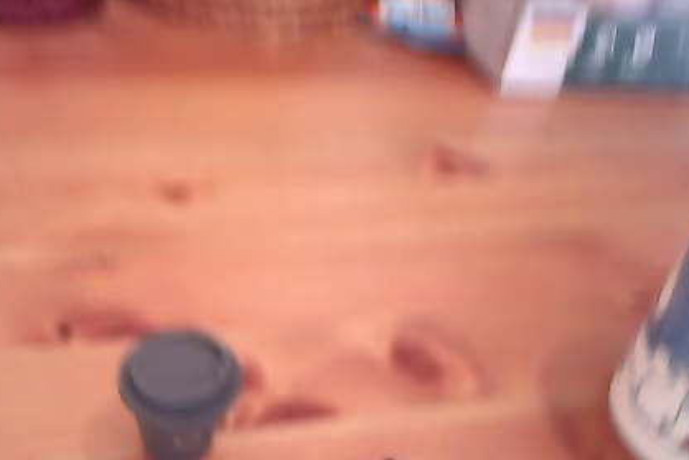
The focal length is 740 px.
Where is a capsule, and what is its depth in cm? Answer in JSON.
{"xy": [180, 394], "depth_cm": 21.4}
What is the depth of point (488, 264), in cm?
34.6
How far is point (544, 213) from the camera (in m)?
0.380
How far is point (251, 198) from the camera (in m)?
0.359
